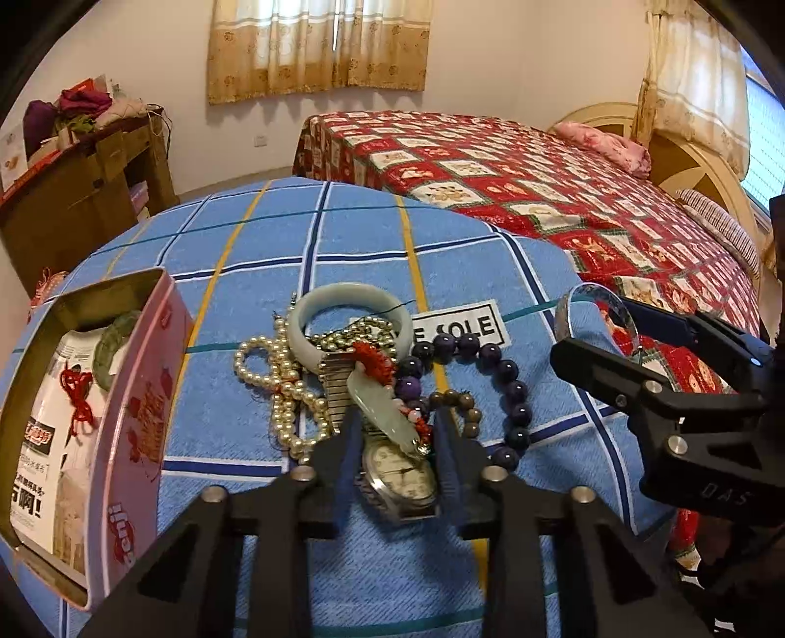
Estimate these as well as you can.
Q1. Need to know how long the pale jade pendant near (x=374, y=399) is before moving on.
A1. Roughly 0.045 m

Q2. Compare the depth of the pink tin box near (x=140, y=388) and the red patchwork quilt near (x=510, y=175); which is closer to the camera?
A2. The pink tin box

